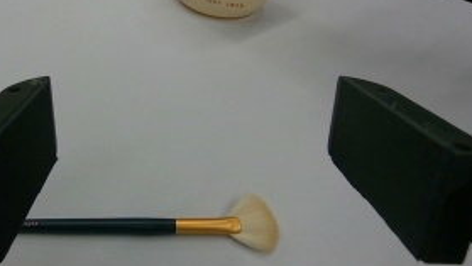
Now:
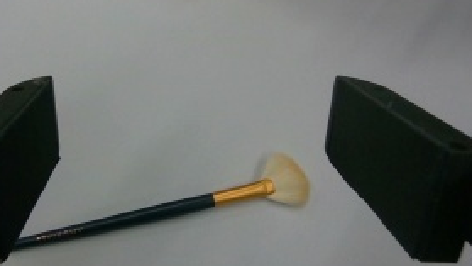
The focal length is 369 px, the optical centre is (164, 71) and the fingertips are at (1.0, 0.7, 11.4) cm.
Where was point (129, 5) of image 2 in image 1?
[141, 43]
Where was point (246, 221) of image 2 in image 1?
[205, 255]
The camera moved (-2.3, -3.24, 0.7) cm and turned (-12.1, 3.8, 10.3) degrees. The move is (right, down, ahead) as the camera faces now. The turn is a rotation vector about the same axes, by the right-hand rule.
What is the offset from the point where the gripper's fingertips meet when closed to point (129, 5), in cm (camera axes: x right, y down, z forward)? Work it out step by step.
In image 1: (141, 43)
Lens distortion: small
Corrected for the turn = (141, 43) rotated by (12.1, -3.8, -10.3) degrees = (103, -31)
Disparity in y = -31 - 5 = -36 px
Pixels from centre = -31 - 71 = -102 px
Depth = (focal length * move down - pixels from centre * move ahead) / disparity = (369 * (-3.24) - (-102) * 0.7) / (-36) = (-1195.56 - (-71.4)) / (-36) = -1124.16 / (-36) = 31.2 cm
Right of the camera = (x - centre x) * depth / focal length = (129 - 164) * 31.2 / 369 = -3.0 cm
Down from the camera = (y - centre y) * depth / focal length = (5 - 71) * 31.2 / 369 = -5.6 cm
From the fingertips = (right, down, depth) - fingertips = (-3.0, -5.6, 31.2) - (1.0, 0.7, 11.4) = (-4.0, -6.3, 19.8) cm
Between the fingers? no
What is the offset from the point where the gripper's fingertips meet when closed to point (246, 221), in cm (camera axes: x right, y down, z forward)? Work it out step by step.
In image 1: (205, 255)
Lens distortion: small
Corrected for the turn = (205, 255) rotated by (12.1, -3.8, -10.3) degrees = (201, 158)
Disparity in y = 158 - 221 = -63 px
Pixels from centre = 158 - 71 = 87 px
Depth = (focal length * move down - pixels from centre * move ahead) / disparity = (369 * (-3.24) - 87 * 0.7) / (-63) = (-1195.56 - 60.9) / (-63) = -1256.46 / (-63) = 19.9 cm
Right of the camera = (x - centre x) * depth / focal length = (246 - 164) * 19.9 / 369 = 4.4 cm
Down from the camera = (y - centre y) * depth / focal length = (221 - 71) * 19.9 / 369 = 8.1 cm
From the fingertips = (right, down, depth) - fingertips = (4.4, 8.1, 19.9) - (1.0, 0.7, 11.4) = (3.4, 7.4, 8.5) cm
Between the fingers? no
